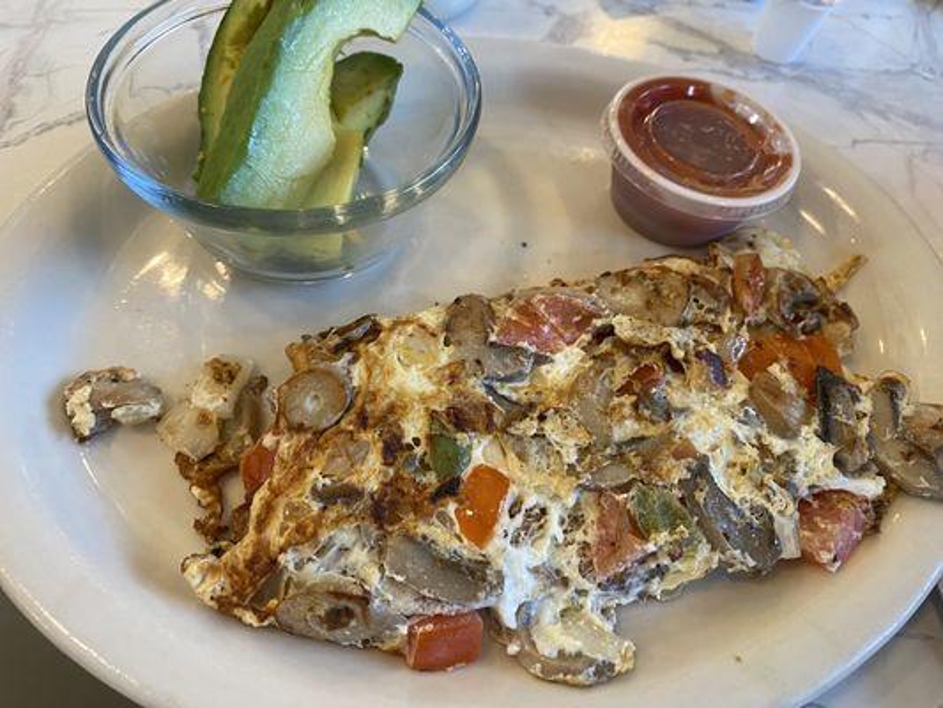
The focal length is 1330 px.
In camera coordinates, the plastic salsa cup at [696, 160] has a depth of 44.2 centimeters.
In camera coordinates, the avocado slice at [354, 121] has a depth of 41.7 centimeters.
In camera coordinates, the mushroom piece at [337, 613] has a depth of 35.3 centimeters.
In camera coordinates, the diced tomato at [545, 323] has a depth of 39.5 centimeters.
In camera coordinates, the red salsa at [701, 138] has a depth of 44.8 centimeters.
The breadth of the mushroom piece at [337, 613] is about 1.8 centimeters.
